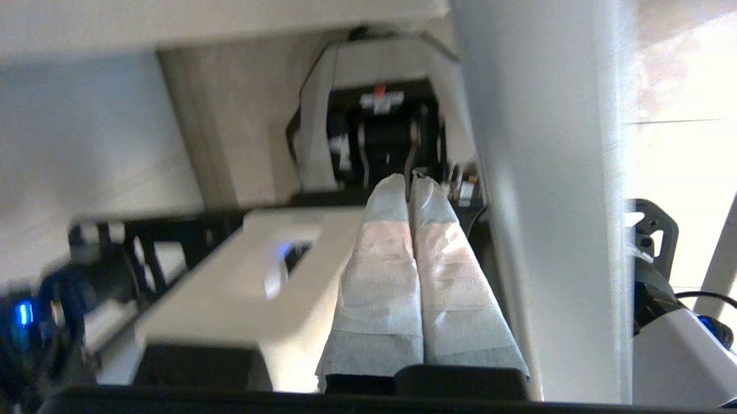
Determine whether pixel (339, 123) is positioned at a distance of less than 120 centimetres from the camera. True or false? -> true
Which has the lower depth value, pixel (320, 150) or pixel (660, 312)? -> pixel (660, 312)
camera to pixel (384, 97) distance pls
(in centimetres) -> 86.4 centimetres
How far off is pixel (371, 168) from whoever took this picture? (in centimetres) -> 92.8 centimetres
